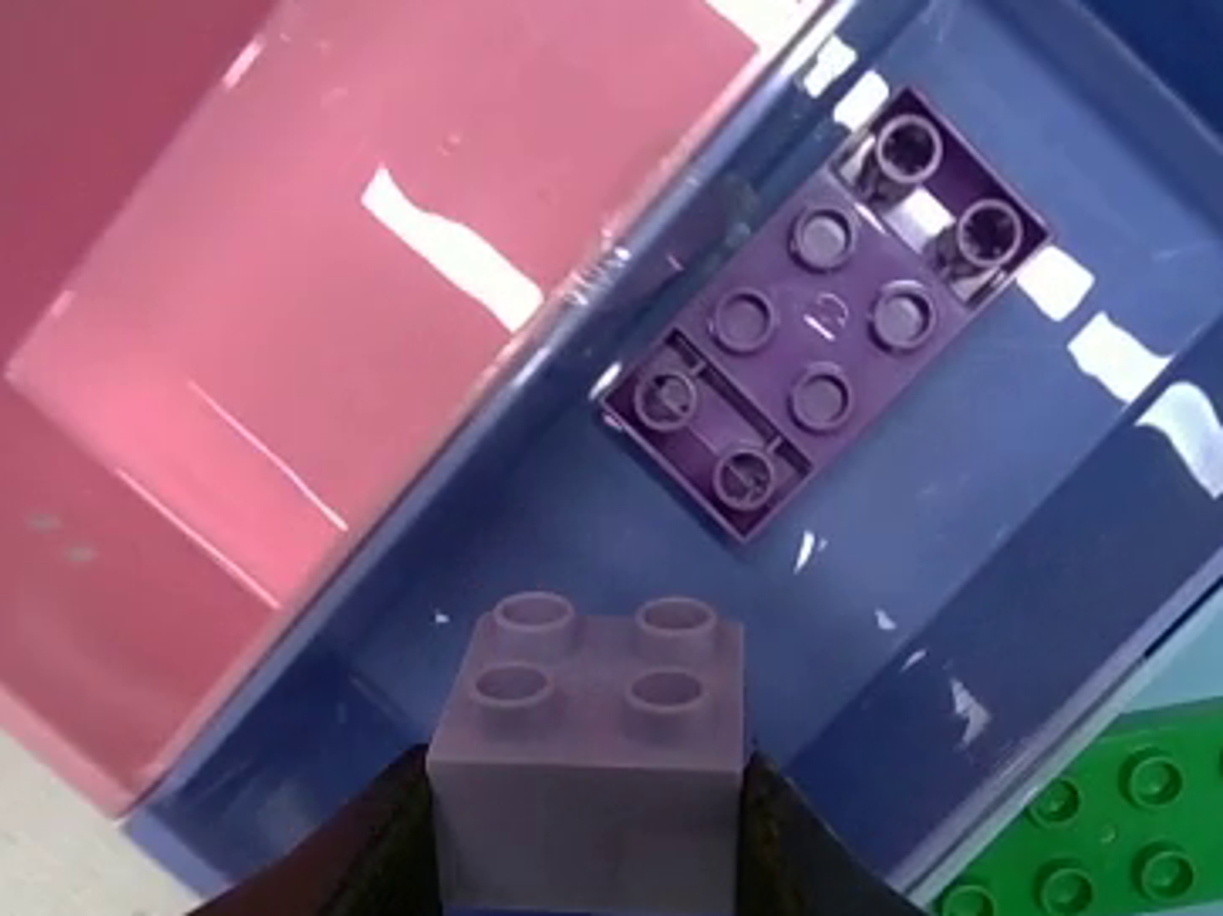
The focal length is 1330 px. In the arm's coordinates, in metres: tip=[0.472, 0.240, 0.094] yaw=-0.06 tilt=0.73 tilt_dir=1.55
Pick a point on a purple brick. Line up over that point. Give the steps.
Purple brick: at (586, 711)
Spot straight below the gripper: (590, 782)
Gap right in the image ≈ 0.000 m
Gap up in the image ≈ 0.010 m
Image right, in the arm's axes = (cos(yaw), sin(yaw)) = (cos(-0.06), sin(-0.06)) = (0.998, -0.060)
Image up, in the arm's axes = (-sin(yaw), cos(yaw)) = (0.060, 0.998)
Move = gap right × image right + gap up × image up = 0.000 × (0.998, -0.060) + 0.010 × (0.060, 0.998) = (0.001, 0.010) m
New position = tip + move = (0.472, 0.240) + (0.001, 0.010) = (0.473, 0.250) m
Distance to move = √(0.001² + 0.010²) = 0.010 m
Lined up before the move (within 0.02 m)? 0.010 < 0.02, so yes
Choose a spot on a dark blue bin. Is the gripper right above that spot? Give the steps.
Dark blue bin: at (1221, 109)
Spot straight below the gripper: (590, 782)
Gap right in the image ≈ 0.087 m
Gap up in the image ≈ 0.085 m
Image right, in the arm's axes = (cos(yaw), sin(yaw)) = (cos(-0.06), sin(-0.06)) = (0.998, -0.060)
Image up, in the arm's axes = (-sin(yaw), cos(yaw)) = (0.060, 0.998)
Move = gap right × image right + gap up × image up = 0.087 × (0.998, -0.060) + 0.085 × (0.060, 0.998) = (0.092, 0.080) m
New position = tip + move = (0.472, 0.240) + (0.092, 0.080) = (0.564, 0.320) m
Distance to move = √(0.092² + 0.080²) = 0.122 m
Lined up (within 0.02 m)? 0.122 ≥ 0.02, so no
